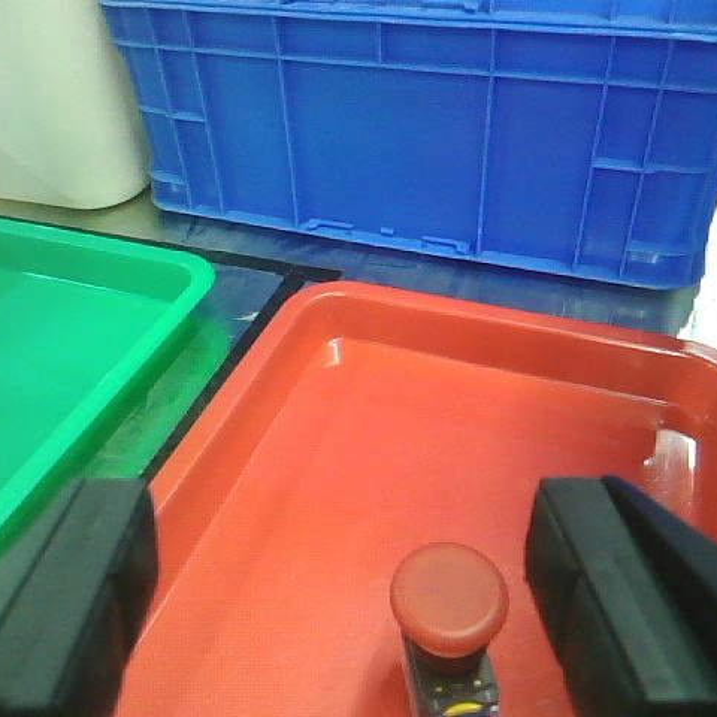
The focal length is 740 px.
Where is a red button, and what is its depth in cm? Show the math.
Pixel: (450, 590)
Edge pixels: (407, 557), (489, 638)
Size in the image = sqrt((489 - 407)**2 + (638 - 557)**2) = 115 px
Real size ~ 3.6 cm
Depth = focal length * real size / size in the image = 740 * 3.6 / 115 = 23.2 cm
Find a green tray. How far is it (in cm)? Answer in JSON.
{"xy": [18, 335], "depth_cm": 48.2}
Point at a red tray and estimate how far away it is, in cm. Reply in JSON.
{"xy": [390, 421], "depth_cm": 40.2}
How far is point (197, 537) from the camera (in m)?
0.35
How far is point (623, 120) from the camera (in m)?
0.42
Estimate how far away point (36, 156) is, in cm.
57.4
